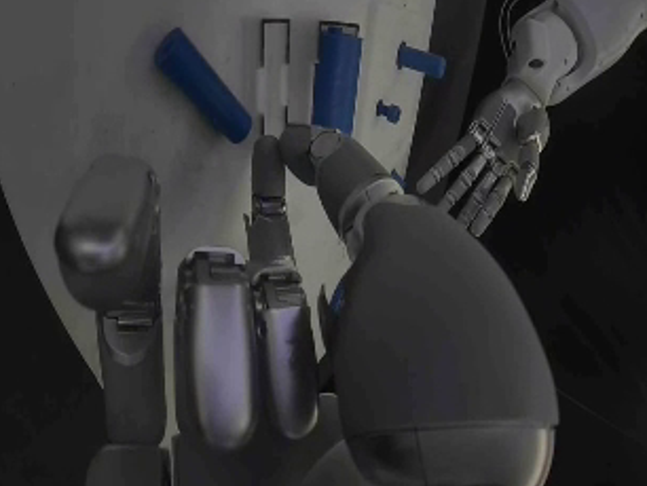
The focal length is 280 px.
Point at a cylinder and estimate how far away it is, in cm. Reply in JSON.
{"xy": [204, 83], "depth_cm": 10.6}
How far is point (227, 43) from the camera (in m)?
0.12
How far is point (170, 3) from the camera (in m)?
0.09
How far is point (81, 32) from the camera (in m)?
0.07
